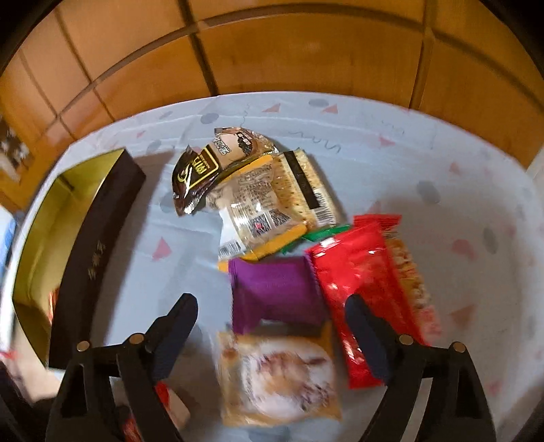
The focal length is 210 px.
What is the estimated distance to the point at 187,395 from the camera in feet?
0.398

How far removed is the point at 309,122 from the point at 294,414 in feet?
0.982

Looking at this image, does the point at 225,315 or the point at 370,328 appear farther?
the point at 225,315

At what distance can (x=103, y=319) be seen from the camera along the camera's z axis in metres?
0.155

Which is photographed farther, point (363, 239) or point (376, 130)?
point (376, 130)

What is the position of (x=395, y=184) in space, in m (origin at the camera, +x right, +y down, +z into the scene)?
(0.128, -0.055, 0.184)

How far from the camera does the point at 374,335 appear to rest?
7.0 centimetres

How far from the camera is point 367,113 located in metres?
0.243

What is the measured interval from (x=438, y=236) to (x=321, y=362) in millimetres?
158

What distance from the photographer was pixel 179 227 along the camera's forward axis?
7.62 inches

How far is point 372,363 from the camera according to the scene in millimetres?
67

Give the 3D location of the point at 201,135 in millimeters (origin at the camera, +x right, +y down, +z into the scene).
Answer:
(-98, -143, 258)

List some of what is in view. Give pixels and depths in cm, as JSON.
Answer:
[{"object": "purple packet", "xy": [275, 289], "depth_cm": 12.6}, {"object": "brown packet", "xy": [197, 173], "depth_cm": 18.7}, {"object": "long red packet", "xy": [357, 282], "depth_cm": 13.1}, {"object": "tan round-pastry packet", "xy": [275, 374], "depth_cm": 10.5}]

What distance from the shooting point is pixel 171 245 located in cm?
18.5

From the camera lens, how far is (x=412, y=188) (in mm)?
179

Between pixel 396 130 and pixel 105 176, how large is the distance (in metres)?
0.365

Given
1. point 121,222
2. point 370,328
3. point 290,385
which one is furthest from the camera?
point 121,222

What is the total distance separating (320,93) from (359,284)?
31.3cm
